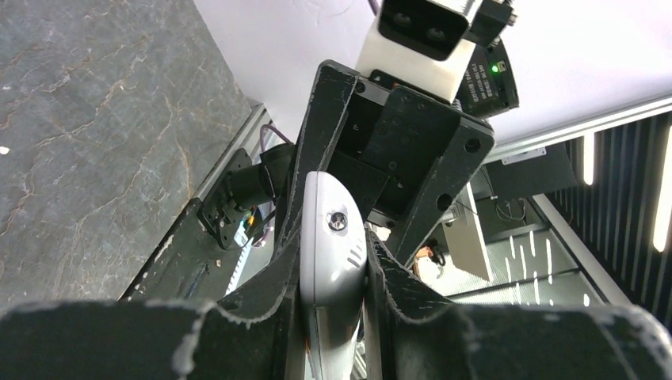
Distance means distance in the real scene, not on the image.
- Determine the distance from the spot at pixel (577, 150) to the spot at pixel (353, 261). Don't use digits.
- Four hundred three centimetres
- camera to the spot at pixel (292, 137) distance pls
Don't use digits.
- Eighty-two centimetres
- What's the distance from my viewpoint to the spot at pixel (309, 232)? Don't use digits.
- Nine centimetres
- Which is at less depth: the spot at pixel (625, 178) or the spot at pixel (353, 261)?
- The spot at pixel (353, 261)
- If you measured from the camera, how much farther would the spot at pixel (577, 150) be than the spot at pixel (204, 200)? Don't use digits.
- Two hundred eighty-eight centimetres
- In this picture, how far from the camera is the spot at pixel (525, 148)? Don't use digits.
- Eighty-three centimetres
- Measure how far the spot at pixel (309, 232) and the spot at pixel (204, 200) are from each other. Don't use digits.
- Forty-two centimetres
